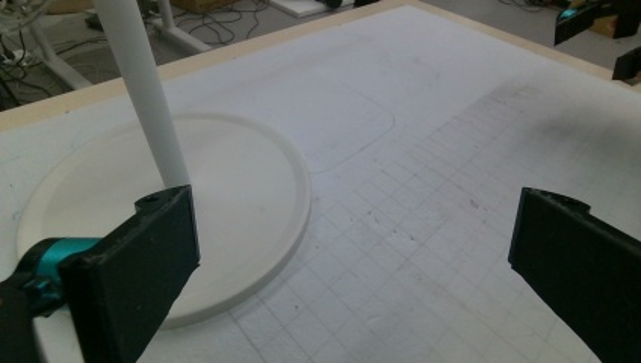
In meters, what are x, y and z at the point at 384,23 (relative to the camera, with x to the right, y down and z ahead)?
(0.112, -0.269, 0.561)

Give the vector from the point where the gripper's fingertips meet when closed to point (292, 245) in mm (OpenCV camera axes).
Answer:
(-30, 40, 118)

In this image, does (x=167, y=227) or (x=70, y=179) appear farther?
(x=70, y=179)

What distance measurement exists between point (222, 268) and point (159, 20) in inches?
79.79

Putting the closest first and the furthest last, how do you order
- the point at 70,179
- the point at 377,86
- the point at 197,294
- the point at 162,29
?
1. the point at 197,294
2. the point at 70,179
3. the point at 377,86
4. the point at 162,29

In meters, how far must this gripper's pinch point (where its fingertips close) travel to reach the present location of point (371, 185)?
0.181

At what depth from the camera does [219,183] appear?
26.4cm

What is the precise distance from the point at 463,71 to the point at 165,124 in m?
0.407

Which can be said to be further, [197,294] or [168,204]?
[197,294]

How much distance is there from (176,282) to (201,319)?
13.6cm

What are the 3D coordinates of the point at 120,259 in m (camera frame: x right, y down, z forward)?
(-0.037, 0.015, 0.060)

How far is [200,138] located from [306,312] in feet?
0.601

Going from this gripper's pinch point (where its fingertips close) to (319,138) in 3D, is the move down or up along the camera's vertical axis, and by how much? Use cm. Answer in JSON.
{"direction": "up", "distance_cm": 4.8}

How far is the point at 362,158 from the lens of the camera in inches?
12.36

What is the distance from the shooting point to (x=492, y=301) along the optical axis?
223 mm

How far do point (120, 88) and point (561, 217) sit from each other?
41.5 centimetres

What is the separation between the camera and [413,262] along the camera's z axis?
239mm

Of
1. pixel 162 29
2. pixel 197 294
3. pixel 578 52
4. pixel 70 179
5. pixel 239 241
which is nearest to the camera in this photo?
pixel 197 294

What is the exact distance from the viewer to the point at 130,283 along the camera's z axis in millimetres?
63

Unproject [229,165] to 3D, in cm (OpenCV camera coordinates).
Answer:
(-7.7, -1.2, 27.9)

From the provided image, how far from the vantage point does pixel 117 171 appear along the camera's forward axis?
0.866 ft

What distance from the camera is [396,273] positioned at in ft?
0.763

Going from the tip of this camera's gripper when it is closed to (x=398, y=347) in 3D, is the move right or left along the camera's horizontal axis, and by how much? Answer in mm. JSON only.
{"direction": "right", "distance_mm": 37}

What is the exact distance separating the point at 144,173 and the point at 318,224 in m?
0.147

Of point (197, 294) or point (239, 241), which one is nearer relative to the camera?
point (197, 294)

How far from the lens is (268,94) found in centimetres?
37.7

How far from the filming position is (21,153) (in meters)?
0.285
